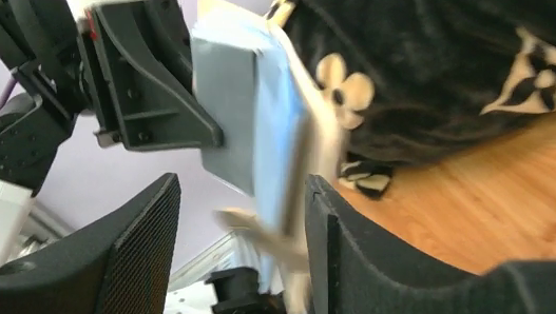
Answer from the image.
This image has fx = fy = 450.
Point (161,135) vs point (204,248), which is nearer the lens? point (161,135)
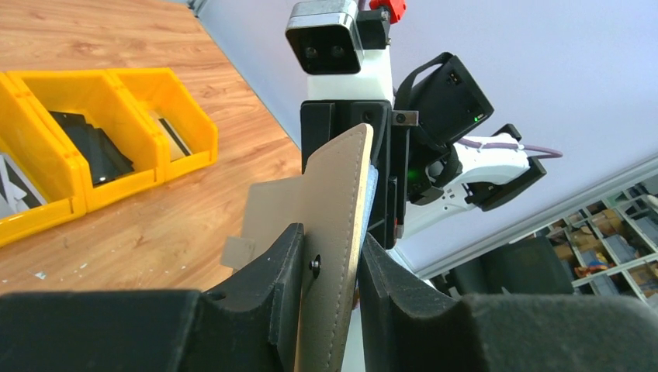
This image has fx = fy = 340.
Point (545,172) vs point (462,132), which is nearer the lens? point (462,132)
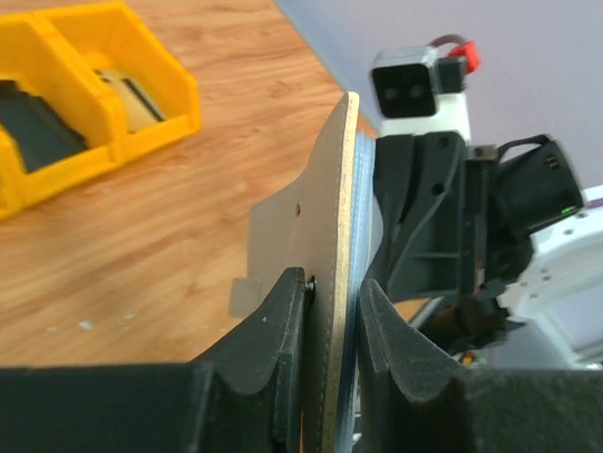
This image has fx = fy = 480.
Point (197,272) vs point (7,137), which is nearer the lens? point (7,137)
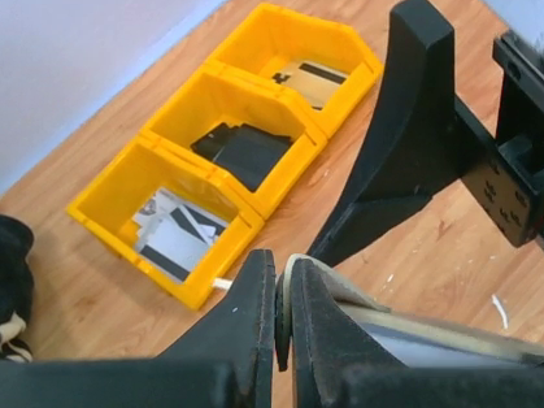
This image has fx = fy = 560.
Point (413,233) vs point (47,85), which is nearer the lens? point (413,233)
